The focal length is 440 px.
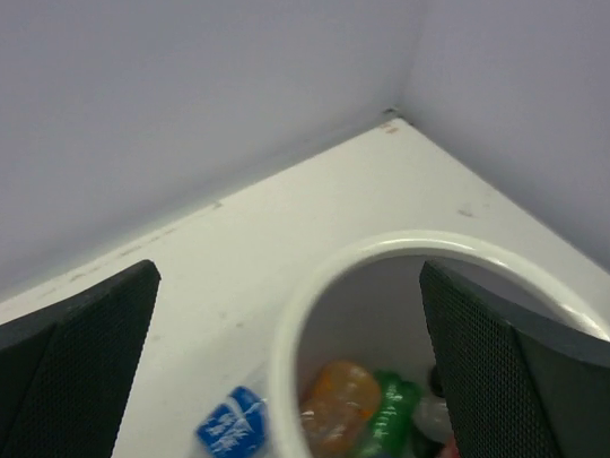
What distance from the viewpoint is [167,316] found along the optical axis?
23.26 inches

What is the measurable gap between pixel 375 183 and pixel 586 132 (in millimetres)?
346

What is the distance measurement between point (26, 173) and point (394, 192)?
557 mm

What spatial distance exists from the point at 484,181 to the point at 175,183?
0.560 m

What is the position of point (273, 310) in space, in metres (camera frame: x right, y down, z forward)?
(-0.043, 0.112, 0.613)

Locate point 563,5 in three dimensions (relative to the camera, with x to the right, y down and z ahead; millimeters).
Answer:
(383, -332, 635)

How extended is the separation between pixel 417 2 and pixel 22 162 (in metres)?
0.679

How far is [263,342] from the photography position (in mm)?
583

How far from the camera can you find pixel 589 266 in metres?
0.723

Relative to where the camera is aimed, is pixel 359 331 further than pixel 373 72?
No

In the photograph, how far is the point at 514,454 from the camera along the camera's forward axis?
0.081 m

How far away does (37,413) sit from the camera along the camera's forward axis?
0.085m

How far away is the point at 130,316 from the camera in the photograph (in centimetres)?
12.7

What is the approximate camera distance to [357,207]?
75.1 centimetres

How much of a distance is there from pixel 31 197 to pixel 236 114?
0.299 meters

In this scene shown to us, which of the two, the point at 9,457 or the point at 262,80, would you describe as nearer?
the point at 9,457

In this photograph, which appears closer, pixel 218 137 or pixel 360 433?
pixel 360 433

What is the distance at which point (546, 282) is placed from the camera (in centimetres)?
34.9

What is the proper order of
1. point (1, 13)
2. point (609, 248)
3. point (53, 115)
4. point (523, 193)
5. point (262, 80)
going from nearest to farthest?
point (1, 13) → point (53, 115) → point (262, 80) → point (609, 248) → point (523, 193)

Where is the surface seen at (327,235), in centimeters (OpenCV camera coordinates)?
(3.5, 1.0, 70.6)

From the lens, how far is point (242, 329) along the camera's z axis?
59.0 cm

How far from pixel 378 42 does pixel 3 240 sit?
0.660m

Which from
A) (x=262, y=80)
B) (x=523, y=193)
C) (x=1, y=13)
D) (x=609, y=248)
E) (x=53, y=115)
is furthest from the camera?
(x=523, y=193)
